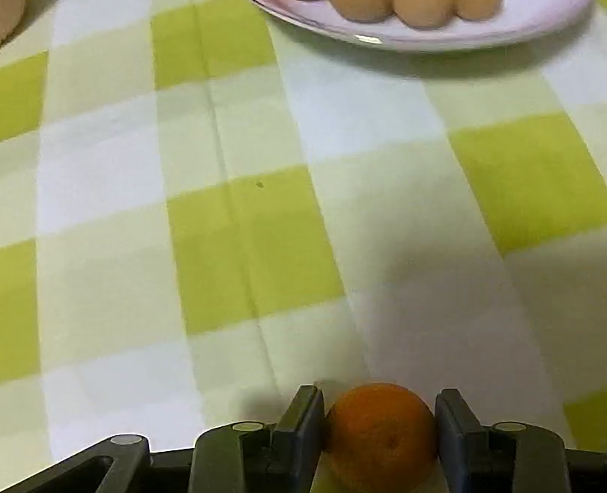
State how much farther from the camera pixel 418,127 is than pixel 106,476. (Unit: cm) 13.0
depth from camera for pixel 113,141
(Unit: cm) 22.1
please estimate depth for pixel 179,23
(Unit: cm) 25.1
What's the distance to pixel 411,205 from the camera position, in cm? 19.7
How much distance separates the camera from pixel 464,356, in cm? 17.1
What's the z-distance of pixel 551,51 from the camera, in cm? 22.6
